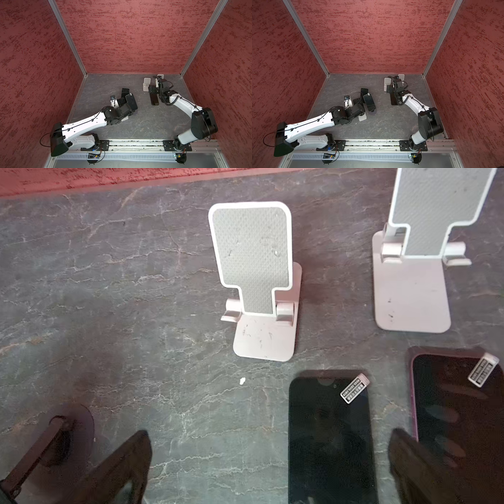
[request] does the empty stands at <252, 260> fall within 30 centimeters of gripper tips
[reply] Yes
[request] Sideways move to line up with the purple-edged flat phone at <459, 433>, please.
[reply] Estimate: 15.9 centimeters right.
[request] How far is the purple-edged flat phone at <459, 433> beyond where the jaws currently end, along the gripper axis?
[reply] Looks like 6.9 centimeters.
